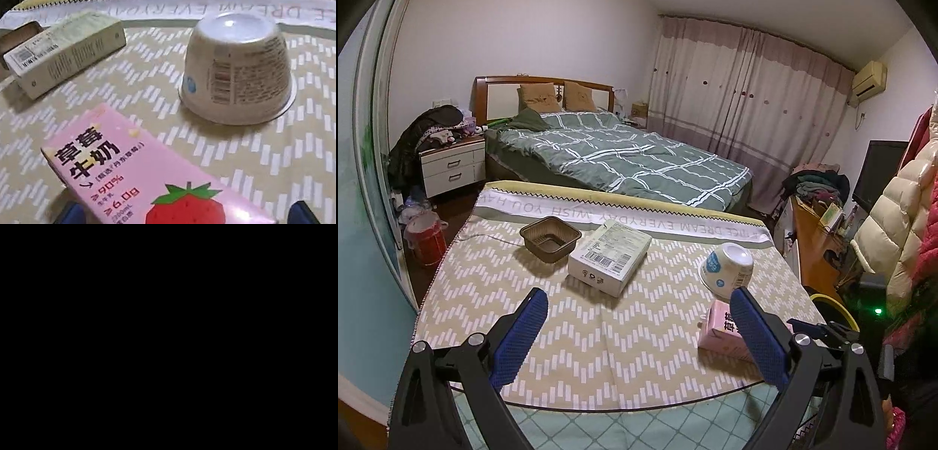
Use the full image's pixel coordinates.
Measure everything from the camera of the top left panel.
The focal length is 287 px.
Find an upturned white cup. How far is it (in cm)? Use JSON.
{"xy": [238, 71], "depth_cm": 17.7}
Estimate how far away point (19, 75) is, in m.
0.222
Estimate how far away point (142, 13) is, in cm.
34.6
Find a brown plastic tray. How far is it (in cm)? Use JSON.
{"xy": [17, 37], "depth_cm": 31.6}
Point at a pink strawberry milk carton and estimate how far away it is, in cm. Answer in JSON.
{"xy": [161, 211], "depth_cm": 11.2}
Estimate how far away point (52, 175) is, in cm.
18.2
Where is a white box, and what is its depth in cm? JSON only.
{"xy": [68, 53], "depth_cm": 24.9}
